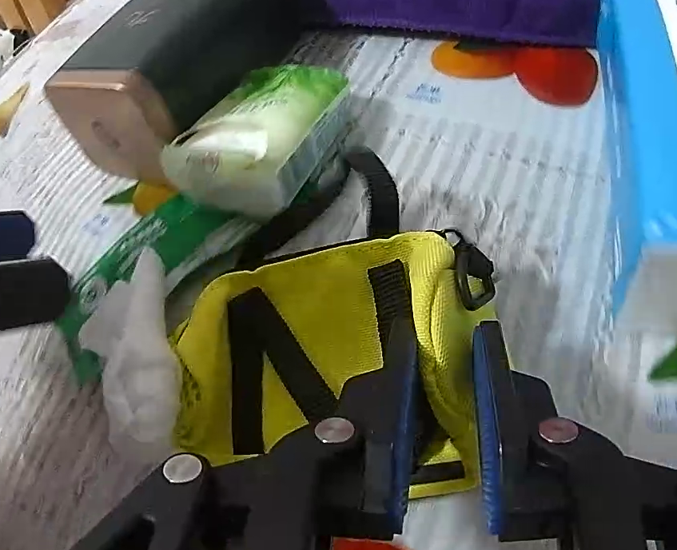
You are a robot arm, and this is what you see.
Operator: Tell me how far it is between the dark green box at column 173, row 50 and the yellow pouch at column 324, row 346.
[A] 13.4 cm
[B] 28.8 cm
[C] 62.1 cm
[D] 6.2 cm
Robot: [A] 13.4 cm
Operator: Tell me how far it is between the surface at column 509, row 257 and the surface at column 191, row 122.
[A] 14.0 cm
[B] 96.9 cm
[C] 50.8 cm
[D] 26.7 cm
Robot: [A] 14.0 cm
Operator: Tell me how far it is between the surface at column 254, row 17 and the surface at column 339, row 329.
[A] 3.4 cm
[B] 5.8 cm
[C] 16.2 cm
[D] 9.7 cm
Robot: [C] 16.2 cm
Operator: Tell me how far it is between the surface at column 170, row 429 and the surface at column 326, row 359.
[A] 4.8 cm
[B] 10.0 cm
[C] 2.3 cm
Robot: [A] 4.8 cm
Operator: Depth estimate for the yellow pouch at column 324, row 346, please.
[A] 13.8 cm
[B] 24.9 cm
Robot: [A] 13.8 cm
Operator: Which lies at a shorter distance from the camera: the dark green box at column 173, row 50 or the surface at column 326, row 359?
[A] the surface at column 326, row 359
[B] the dark green box at column 173, row 50
Robot: [A] the surface at column 326, row 359
Operator: Is the camera more than 33 cm away from the surface at column 339, row 329?
[A] No
[B] Yes
Robot: [A] No
